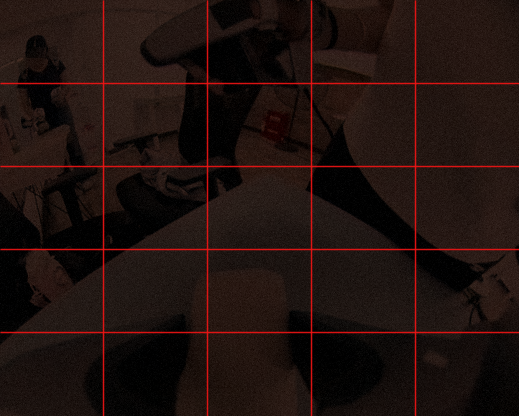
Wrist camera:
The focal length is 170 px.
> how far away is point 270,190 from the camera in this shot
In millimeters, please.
236 mm
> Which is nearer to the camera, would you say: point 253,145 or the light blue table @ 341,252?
the light blue table @ 341,252
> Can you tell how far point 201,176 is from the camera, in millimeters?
493 mm
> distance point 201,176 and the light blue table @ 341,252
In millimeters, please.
443 mm
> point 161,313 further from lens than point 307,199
no
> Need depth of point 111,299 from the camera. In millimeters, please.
87 mm
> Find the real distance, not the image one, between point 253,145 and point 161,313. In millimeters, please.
2597 mm
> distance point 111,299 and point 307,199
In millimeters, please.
244 mm
